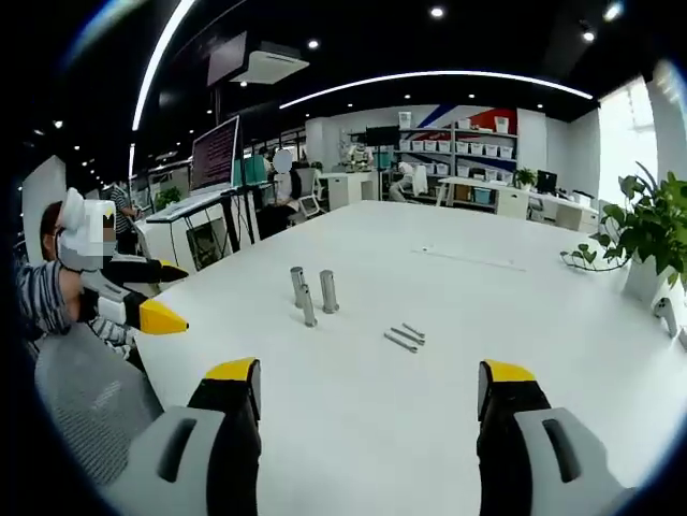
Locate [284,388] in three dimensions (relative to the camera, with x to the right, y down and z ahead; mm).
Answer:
(-80, 139, 214)

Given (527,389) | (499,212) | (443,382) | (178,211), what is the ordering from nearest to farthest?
1. (527,389)
2. (443,382)
3. (178,211)
4. (499,212)

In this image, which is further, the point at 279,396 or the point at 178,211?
the point at 178,211

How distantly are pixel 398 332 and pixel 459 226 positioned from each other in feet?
1.945

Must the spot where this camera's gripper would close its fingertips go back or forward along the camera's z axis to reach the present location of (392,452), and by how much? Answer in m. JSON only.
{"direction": "forward", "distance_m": 0.021}

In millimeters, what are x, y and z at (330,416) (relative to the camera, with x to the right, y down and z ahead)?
(-26, 150, 185)

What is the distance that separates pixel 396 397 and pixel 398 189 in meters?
4.477

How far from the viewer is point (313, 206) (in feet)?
8.873

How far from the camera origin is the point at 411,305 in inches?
13.81

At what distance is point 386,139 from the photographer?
11.802ft

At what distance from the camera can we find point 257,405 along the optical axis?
108 mm

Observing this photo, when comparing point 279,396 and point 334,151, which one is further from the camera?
point 334,151

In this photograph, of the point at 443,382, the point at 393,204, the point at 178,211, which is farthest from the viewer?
the point at 393,204

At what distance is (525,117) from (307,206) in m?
5.225

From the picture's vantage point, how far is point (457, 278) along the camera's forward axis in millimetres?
416

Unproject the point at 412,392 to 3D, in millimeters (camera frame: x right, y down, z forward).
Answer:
(58, 137, 206)

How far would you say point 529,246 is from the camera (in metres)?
0.557

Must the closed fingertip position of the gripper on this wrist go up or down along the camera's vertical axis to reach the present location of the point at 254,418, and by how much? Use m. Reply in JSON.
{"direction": "down", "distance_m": 0.028}

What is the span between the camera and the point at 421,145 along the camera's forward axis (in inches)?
187.52

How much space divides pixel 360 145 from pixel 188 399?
5.381m

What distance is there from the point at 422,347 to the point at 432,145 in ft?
17.923

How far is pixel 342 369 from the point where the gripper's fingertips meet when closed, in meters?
0.133

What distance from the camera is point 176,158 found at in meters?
4.059

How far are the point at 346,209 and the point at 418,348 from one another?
2.880ft

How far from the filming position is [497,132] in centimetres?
367.3

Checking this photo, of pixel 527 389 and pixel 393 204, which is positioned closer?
pixel 527 389

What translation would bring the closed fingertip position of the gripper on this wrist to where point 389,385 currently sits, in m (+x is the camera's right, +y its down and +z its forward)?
(0.030, 0.070, 0.092)
